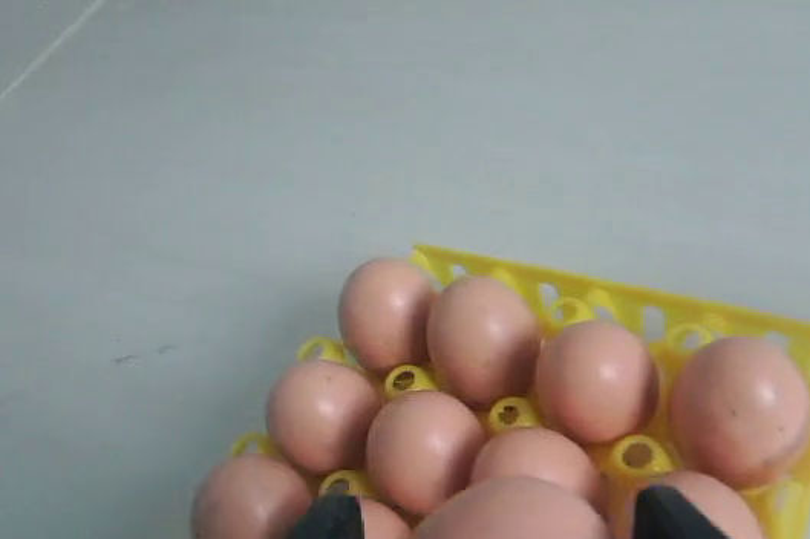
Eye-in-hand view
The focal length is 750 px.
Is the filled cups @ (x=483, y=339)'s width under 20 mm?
No.
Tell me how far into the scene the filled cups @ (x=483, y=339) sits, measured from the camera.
Roughly 256 mm from the viewpoint.
